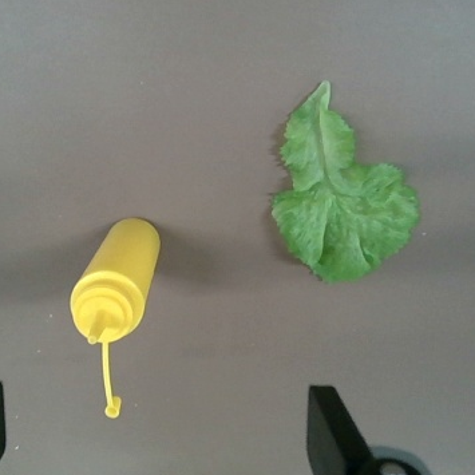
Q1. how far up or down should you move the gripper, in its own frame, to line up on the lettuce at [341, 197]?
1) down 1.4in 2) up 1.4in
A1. 2)

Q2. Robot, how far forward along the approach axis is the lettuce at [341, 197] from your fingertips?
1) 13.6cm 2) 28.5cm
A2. 2)

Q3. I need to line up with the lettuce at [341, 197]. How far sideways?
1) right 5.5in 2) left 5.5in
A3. 1)

